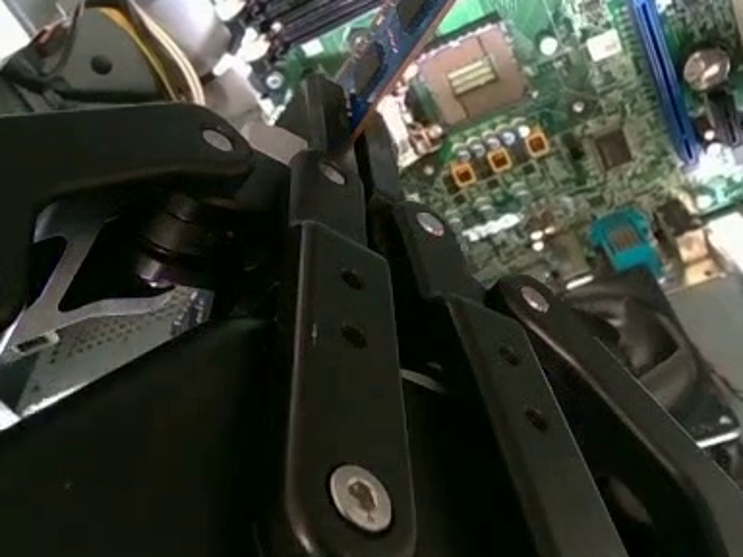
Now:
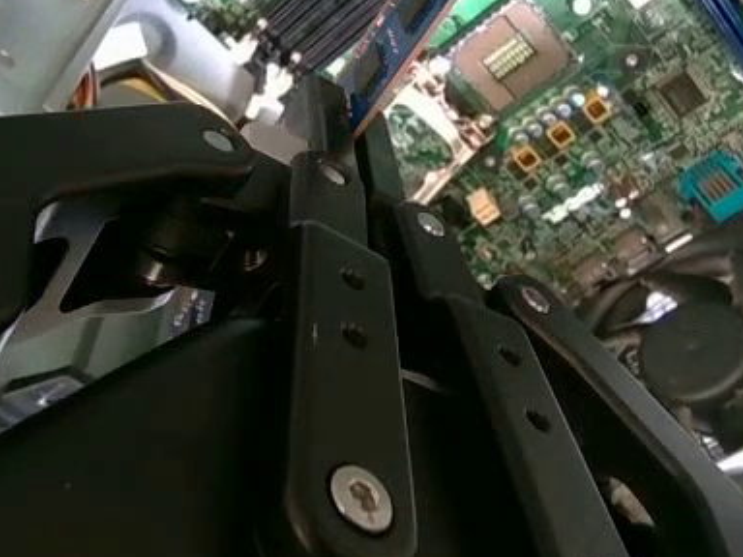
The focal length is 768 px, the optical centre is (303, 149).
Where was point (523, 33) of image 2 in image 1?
[490, 58]
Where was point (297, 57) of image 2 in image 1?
[277, 26]
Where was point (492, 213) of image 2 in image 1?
hidden
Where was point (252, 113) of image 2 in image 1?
[219, 70]
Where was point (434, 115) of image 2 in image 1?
[391, 113]
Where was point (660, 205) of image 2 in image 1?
[569, 246]
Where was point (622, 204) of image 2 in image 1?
[537, 236]
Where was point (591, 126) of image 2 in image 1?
[527, 159]
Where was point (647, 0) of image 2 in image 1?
[605, 56]
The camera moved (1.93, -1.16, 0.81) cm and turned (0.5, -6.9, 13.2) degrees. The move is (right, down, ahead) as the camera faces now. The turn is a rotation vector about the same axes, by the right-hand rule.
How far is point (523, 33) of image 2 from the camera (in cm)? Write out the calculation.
Same point in image 1: (490, 58)
Lens distortion: small
With the camera's turn undone = (490, 58) rotated by (-0.5, 6.9, -13.2) degrees = (564, 9)
Parallax in x = 564 − 523 = 41 px
Pixels from centre = 564 − 303 = 261 px
Depth = (focal length × move right − pixels from centre × move ahead) / parallax = (768 × 1.93 − 261 × 0.81) / 41 = (1482.24 − 211.41) / 41 = 1270.83 / 41 = 31.0 cm
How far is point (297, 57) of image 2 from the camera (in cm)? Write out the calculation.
Same point in image 1: (277, 26)
Lens distortion: small
With the camera's turn undone = (277, 26) rotated by (-0.5, 6.9, -13.2) degrees = (342, 31)
Parallax in x = 342 − 297 = 45 px
Pixels from centre = 342 − 303 = 39 px
Depth = (focal length × move right − pixels from centre × move ahead) / parallax = (768 × 1.93 − 39 × 0.81) / 45 = (1482.24 − 31.59) / 45 = 1450.65 / 45 = 32.2 cm
